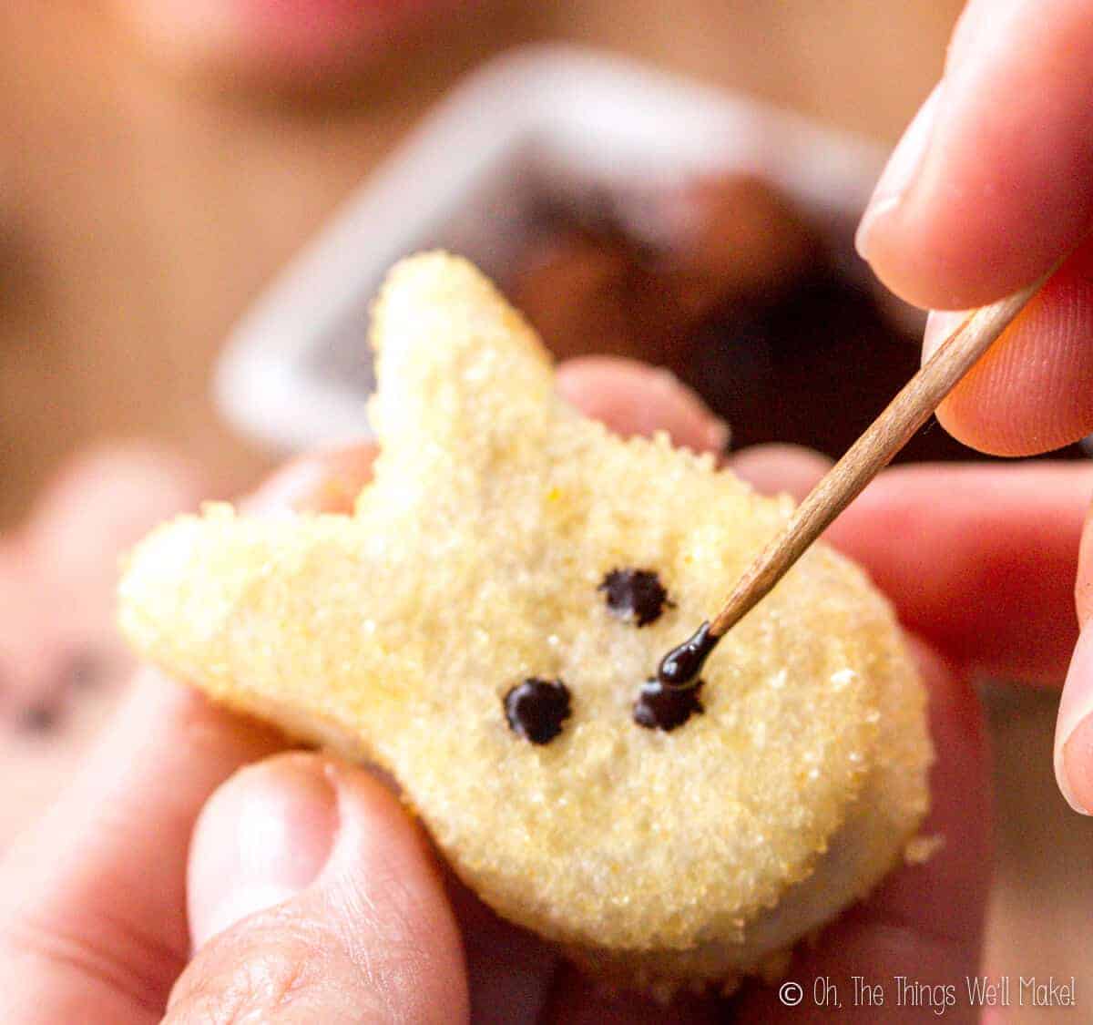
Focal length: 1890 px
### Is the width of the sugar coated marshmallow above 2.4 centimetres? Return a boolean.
true

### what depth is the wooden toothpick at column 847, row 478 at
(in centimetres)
~12.4 centimetres

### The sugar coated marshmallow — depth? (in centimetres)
~14.0 centimetres

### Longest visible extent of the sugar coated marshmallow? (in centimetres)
~5.7 centimetres

